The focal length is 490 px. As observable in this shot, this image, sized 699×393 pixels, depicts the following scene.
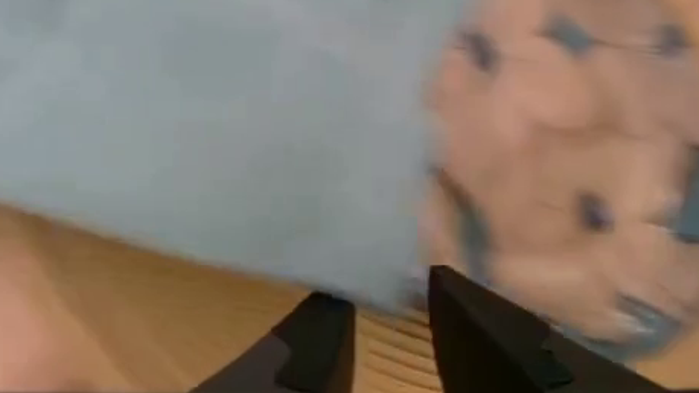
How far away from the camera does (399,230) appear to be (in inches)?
6.83

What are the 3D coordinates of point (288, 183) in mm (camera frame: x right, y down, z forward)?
(-20, -4, 165)

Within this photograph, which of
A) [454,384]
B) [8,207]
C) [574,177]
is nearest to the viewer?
[454,384]

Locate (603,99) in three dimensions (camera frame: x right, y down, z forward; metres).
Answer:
(0.119, -0.045, 0.230)

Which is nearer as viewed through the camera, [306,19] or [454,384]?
[454,384]

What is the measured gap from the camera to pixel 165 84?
0.163 m

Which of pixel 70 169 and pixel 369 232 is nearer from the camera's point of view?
pixel 70 169

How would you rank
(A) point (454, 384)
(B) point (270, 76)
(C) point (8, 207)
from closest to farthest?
(A) point (454, 384)
(C) point (8, 207)
(B) point (270, 76)

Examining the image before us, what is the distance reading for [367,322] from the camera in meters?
0.166

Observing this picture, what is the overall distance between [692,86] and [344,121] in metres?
0.182

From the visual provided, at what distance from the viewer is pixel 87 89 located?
6.07 inches

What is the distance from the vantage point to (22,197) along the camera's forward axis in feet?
0.455

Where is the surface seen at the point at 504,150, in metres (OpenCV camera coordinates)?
(0.064, -0.019, 0.204)

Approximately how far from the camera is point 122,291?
0.144 metres

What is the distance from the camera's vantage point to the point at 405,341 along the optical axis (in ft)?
0.555

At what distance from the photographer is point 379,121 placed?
0.608ft

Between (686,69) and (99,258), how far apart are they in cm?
27.2

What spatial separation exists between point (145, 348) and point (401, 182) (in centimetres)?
10.0

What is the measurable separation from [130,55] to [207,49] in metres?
0.025

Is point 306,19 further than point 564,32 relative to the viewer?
No

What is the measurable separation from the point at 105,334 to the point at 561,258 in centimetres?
16.1

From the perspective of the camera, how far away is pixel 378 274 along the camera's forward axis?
0.545ft

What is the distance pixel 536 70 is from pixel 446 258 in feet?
0.347
